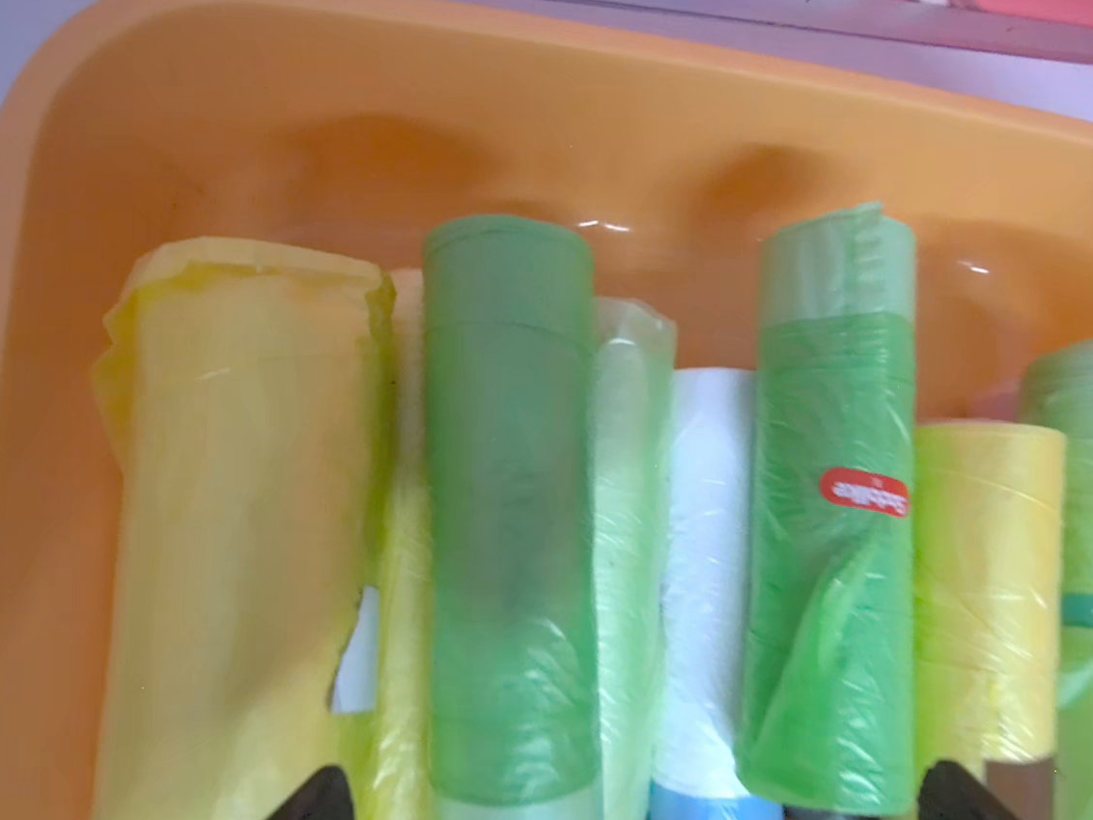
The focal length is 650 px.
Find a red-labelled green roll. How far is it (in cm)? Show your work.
Position in the image: (831, 623)
Edge pixels: (749, 514), (911, 514)
Apparent span = 911 - 749 = 162 px
True span ~ 4.2 cm
Depth = focal length * true span / apparent span = 650 * 4.2 / 162 = 16.9 cm
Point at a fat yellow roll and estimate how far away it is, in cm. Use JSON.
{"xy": [232, 522], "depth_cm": 11.9}
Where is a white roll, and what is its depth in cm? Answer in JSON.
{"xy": [707, 574], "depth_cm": 19.2}
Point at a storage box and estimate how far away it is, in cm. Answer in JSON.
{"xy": [32, 431], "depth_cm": 13.7}
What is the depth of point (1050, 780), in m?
0.17
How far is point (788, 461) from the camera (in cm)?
17.5
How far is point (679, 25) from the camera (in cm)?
27.8
